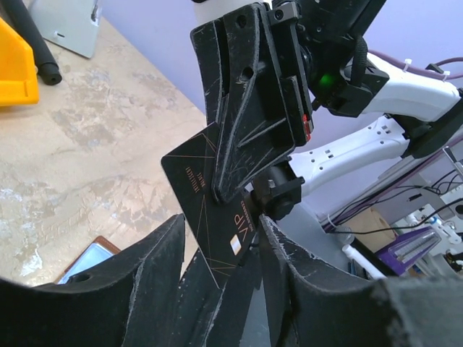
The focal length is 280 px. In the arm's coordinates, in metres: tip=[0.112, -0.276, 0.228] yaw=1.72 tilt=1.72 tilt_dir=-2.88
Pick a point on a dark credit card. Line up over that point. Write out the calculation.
Dark credit card: pixel (222, 228)
Going straight down, the gripper lands at: (207, 233)
Offset right in the image ≈ 0.011 m
Offset up in the image ≈ 0.010 m
Image right, in the arm's axes = (cos(yaw), sin(yaw)) = (cos(1.72), sin(1.72)) = (-0.149, 0.989)
Image up, in the arm's axes = (-sin(yaw), cos(yaw)) = (-0.989, -0.149)
Move = offset right · image right + offset up · image up = 0.011 · (-0.149, 0.989) + 0.010 · (-0.989, -0.149) = (-0.012, 0.009) m
New position = tip + move = (0.112, -0.276) + (-0.012, 0.009) = (0.100, -0.267) m
Length of the move = √((-0.012)² + 0.009²) = 0.015 m
Lined up before the move (within 0.02 m)? 0.015 < 0.02, so yes
